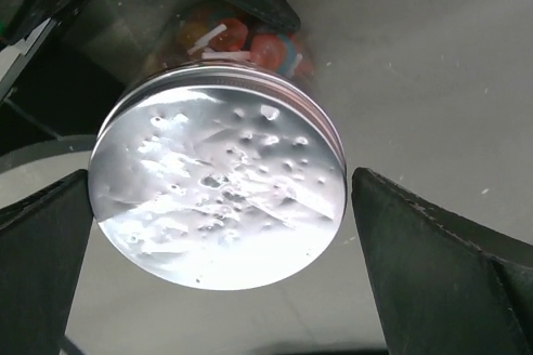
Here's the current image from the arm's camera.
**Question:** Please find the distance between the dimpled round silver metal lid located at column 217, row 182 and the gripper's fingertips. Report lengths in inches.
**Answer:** Looks like 0.6 inches.

